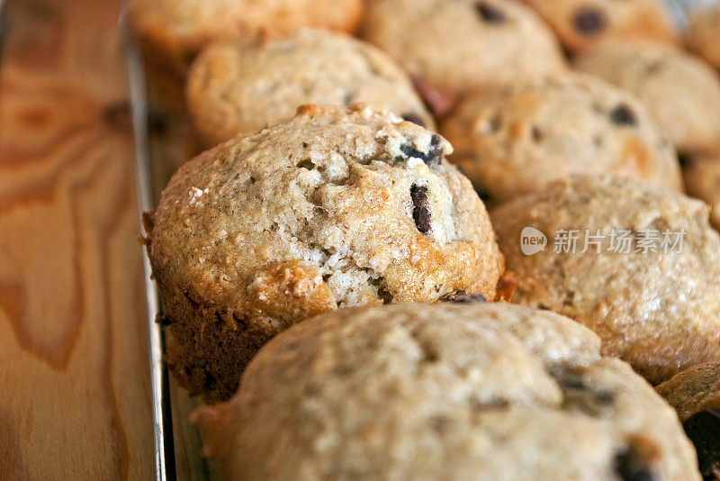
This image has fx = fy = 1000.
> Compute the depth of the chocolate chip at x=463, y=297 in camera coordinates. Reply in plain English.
Estimated at 19.9 centimeters.
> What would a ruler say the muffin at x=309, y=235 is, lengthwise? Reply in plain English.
around 6.6 centimeters
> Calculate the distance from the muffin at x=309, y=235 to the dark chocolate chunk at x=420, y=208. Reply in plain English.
Somewhere around 2.4 centimeters.
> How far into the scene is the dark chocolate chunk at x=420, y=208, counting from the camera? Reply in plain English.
I'd estimate 20.4 centimeters.
